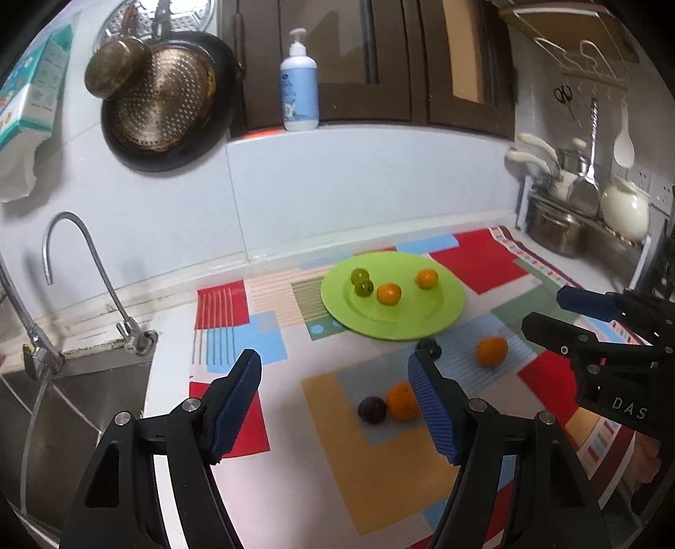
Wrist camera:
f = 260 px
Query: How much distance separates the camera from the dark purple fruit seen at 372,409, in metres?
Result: 0.223 m.
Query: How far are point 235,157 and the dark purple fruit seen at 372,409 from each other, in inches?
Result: 15.0 in.
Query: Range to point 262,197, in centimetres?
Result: 39.0 cm.
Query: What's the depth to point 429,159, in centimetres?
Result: 44.5 cm.
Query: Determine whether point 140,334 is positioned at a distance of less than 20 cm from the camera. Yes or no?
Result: No.
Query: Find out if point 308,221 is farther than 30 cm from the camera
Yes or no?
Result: Yes.
